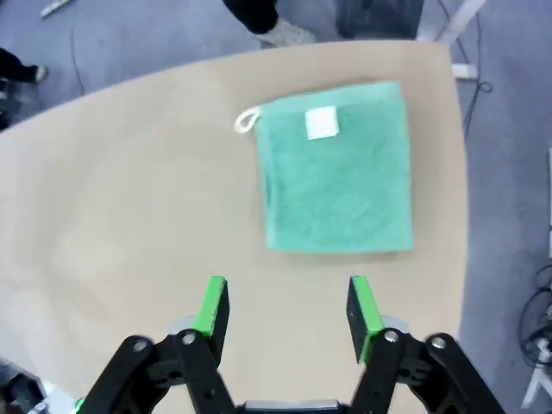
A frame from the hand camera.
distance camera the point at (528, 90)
100.8 centimeters.

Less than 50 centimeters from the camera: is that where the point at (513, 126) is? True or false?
False.

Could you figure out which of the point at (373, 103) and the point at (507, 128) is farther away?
The point at (507, 128).

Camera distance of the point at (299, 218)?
34.0 centimeters.

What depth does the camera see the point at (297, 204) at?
34.1 centimeters.

